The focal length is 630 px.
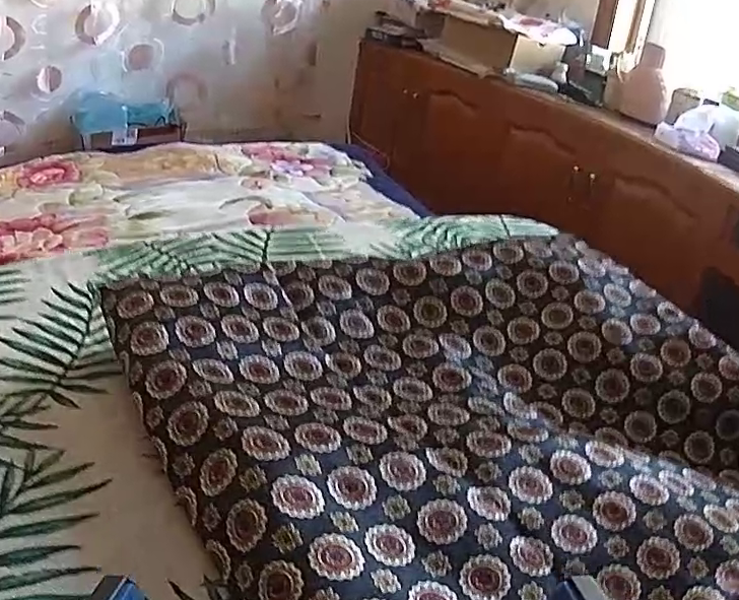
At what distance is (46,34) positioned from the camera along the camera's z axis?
1.575 metres

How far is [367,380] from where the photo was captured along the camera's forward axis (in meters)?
0.238

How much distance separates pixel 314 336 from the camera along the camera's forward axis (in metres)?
0.254

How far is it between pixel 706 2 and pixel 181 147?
1.494 metres

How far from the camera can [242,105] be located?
1.990 m

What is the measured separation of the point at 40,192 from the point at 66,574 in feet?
3.576

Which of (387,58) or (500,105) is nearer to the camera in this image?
(500,105)

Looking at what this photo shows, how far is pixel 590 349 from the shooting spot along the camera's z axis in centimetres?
28.4

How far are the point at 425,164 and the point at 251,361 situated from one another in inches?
69.44

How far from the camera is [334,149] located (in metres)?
1.497

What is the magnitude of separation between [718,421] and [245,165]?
3.902ft

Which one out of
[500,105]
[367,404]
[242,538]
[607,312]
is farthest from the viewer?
[500,105]

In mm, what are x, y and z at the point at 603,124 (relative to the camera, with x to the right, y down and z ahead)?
(551, -438, 1392)

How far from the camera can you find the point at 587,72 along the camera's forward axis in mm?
1686

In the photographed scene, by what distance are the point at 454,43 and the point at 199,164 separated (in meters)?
0.923

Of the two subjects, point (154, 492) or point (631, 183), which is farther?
point (631, 183)

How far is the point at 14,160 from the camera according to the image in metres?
1.691

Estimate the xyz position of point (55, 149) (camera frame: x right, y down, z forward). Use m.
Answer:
(-0.953, -0.507, 1.742)

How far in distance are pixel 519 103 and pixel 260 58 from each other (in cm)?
86.0

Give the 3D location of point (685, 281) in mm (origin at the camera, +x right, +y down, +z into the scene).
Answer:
(691, -67, 1260)

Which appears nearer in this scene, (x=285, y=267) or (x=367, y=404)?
(x=367, y=404)

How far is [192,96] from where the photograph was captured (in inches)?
74.81

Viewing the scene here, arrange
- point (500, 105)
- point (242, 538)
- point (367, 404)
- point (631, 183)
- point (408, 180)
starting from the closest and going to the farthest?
point (242, 538)
point (367, 404)
point (631, 183)
point (500, 105)
point (408, 180)
